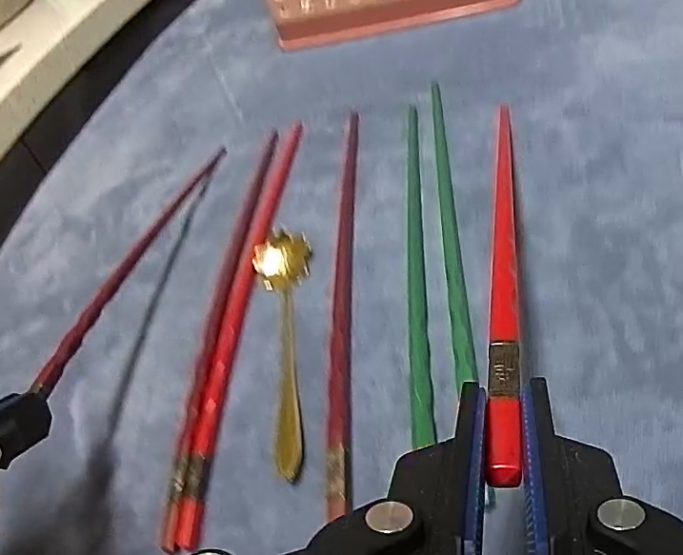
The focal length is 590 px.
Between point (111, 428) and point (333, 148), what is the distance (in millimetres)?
191

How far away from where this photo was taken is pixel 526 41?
337 millimetres

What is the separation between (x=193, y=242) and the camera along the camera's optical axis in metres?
0.325

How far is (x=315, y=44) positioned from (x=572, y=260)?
0.928ft

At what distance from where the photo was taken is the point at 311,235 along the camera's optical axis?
29.2 cm

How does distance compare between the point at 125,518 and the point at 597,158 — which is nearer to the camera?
the point at 125,518

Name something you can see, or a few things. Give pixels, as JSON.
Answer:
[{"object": "bright red chopstick", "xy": [503, 265]}]

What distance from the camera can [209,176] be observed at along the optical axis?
14.19 inches

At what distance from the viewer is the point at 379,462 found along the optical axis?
20.8cm

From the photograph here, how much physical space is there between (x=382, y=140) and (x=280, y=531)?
0.684 ft

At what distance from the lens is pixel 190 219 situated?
0.339 meters

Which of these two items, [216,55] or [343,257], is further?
[216,55]

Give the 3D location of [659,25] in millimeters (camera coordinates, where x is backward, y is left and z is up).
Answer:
(-306, -191, 161)

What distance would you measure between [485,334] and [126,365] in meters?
0.181

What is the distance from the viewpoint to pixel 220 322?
0.911 ft

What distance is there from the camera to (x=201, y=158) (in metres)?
0.377

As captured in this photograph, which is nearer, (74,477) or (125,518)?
(125,518)

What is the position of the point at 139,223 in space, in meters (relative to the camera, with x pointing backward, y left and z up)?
(-0.359, 0.130, 0.032)
